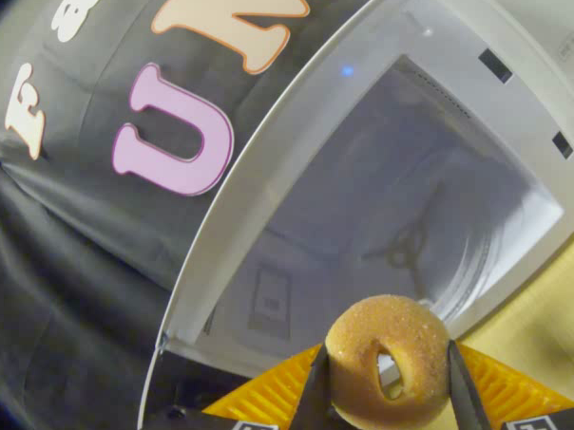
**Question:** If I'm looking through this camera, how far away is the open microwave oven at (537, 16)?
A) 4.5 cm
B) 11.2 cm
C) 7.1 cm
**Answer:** C)

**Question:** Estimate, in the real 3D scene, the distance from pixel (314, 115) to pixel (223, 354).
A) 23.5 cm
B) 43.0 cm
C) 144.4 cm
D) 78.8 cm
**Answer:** A)

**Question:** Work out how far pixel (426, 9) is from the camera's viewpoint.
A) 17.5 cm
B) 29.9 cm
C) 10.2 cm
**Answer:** C)

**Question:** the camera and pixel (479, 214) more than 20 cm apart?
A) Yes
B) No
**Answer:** A)

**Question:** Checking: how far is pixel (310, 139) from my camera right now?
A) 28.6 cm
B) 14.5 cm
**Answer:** B)

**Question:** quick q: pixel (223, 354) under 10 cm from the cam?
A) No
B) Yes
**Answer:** A)

